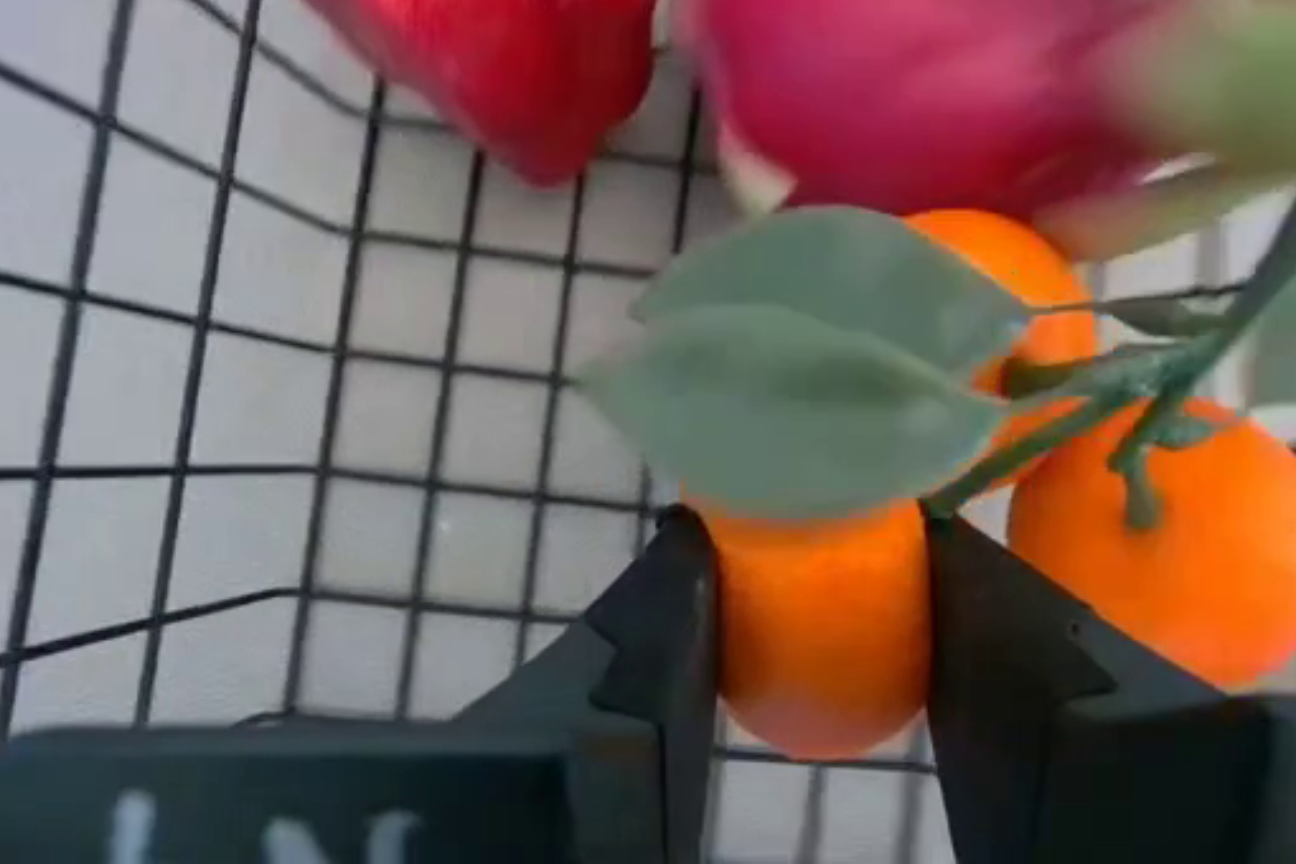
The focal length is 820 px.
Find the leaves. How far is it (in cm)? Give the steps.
Pixel: (804, 369)
Edge pixels: (607, 363), (953, 472)
Span in the image = √((953 - 607)² + (472 - 363)²) = 363 px
Actual span ≈ 4.2 cm
Distance from the camera = focal length · actual span / span in the image = 820 · 4.2 / 363 = 9.5 cm
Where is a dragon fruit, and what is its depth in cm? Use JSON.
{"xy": [931, 54], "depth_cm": 12.0}
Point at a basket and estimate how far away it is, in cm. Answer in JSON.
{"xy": [171, 331], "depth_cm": 18.5}
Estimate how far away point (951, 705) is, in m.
0.081
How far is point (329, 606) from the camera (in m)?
0.188
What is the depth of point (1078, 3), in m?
0.108
